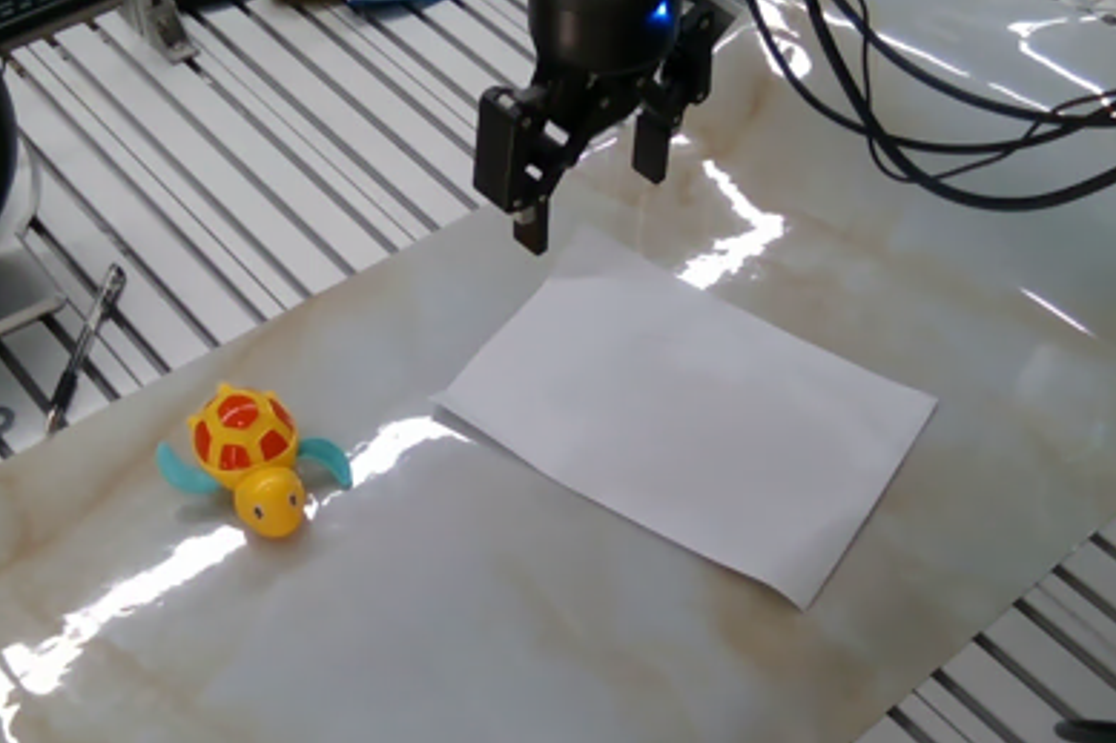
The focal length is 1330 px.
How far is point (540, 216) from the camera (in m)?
0.704
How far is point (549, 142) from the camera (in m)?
0.679
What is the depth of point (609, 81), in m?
0.673
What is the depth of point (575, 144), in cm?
67.6
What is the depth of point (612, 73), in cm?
67.0
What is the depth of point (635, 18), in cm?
61.8
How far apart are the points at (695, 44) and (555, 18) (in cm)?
10.6
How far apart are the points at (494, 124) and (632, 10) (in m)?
0.087
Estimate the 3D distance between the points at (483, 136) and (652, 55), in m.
0.092
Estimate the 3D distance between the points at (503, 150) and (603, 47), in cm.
7.0
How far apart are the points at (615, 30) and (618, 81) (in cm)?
5.8
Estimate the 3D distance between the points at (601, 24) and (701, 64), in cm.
11.3
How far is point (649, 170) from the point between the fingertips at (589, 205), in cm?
4.4
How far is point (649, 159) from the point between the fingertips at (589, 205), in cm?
4.5
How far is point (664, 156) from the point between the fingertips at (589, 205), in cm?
5.0
